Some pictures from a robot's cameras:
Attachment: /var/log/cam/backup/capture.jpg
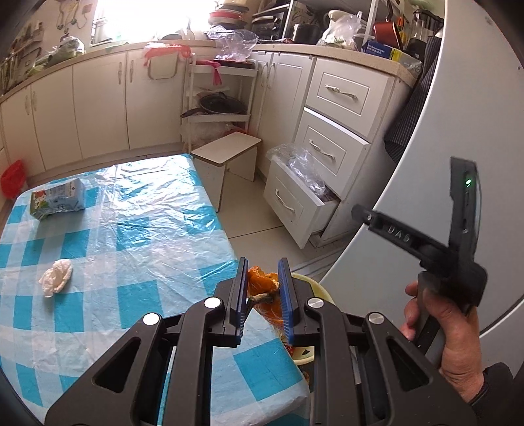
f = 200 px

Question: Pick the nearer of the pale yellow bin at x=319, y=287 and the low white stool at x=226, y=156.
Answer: pale yellow bin

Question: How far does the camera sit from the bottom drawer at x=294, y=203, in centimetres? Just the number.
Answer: 73.1

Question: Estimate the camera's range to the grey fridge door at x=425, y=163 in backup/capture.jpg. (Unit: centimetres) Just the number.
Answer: 26.4

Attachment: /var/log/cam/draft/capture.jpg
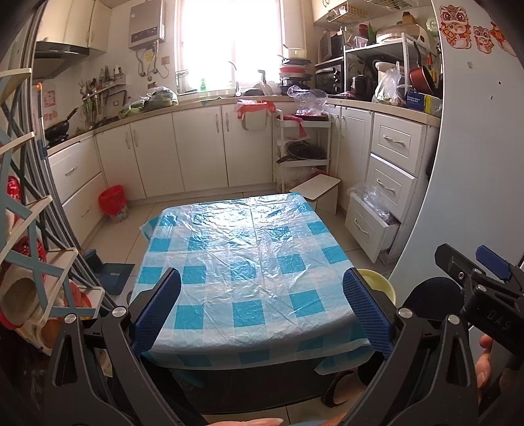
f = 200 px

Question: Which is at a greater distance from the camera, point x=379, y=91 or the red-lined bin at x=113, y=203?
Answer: red-lined bin at x=113, y=203

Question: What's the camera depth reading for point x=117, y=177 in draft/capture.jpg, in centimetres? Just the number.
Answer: 139.0

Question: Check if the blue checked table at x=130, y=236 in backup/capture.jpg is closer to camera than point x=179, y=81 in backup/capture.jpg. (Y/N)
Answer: Y

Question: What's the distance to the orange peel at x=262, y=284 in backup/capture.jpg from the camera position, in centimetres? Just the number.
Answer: 10.8

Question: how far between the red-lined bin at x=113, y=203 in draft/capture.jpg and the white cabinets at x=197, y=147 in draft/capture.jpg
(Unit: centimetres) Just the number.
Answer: 80.5

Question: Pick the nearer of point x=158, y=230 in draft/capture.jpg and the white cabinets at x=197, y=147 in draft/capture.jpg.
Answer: point x=158, y=230 in draft/capture.jpg

